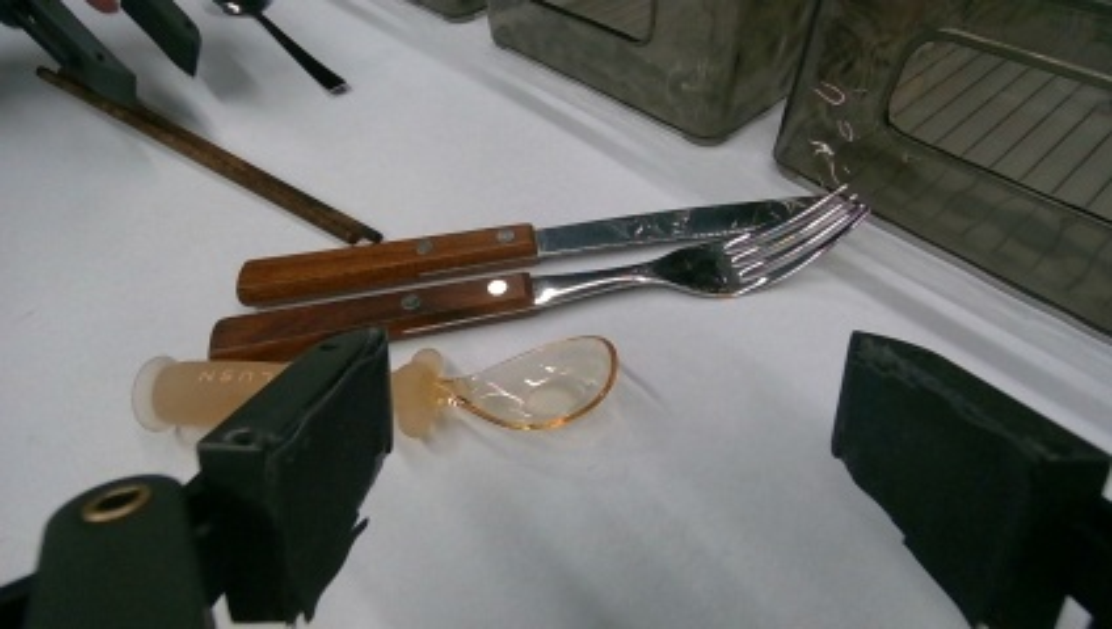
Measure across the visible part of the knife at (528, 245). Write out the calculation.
Actual size ≈ 18.7 cm
Endpoints: (236, 285), (800, 209)
Size in pixels = √((800 - 236)² + (285 - 209)²) = 569 px
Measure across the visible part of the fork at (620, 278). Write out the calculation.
Actual size ≈ 18.7 cm
Endpoints: (230, 358), (849, 232)
Size in pixels = √((849 - 230)² + (358 - 232)²) = 632 px
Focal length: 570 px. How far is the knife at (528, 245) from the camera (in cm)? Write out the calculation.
Depth = focal length × actual size / size in pixels = 570 × 18.7 / 569 = 18.7 cm
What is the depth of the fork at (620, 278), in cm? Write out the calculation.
Depth = focal length × actual size / size in pixels = 570 × 18.7 / 632 = 16.9 cm
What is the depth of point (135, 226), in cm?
22.3
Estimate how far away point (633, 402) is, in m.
0.155
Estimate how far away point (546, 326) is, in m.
0.175
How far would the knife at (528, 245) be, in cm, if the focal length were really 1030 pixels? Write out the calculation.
Depth = focal length × actual size / size in pixels = 1030 × 18.7 / 569 = 33.9 cm
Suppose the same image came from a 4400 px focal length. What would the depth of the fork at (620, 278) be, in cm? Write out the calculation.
Depth = focal length × actual size / size in pixels = 4400 × 18.7 / 632 = 130.2 cm
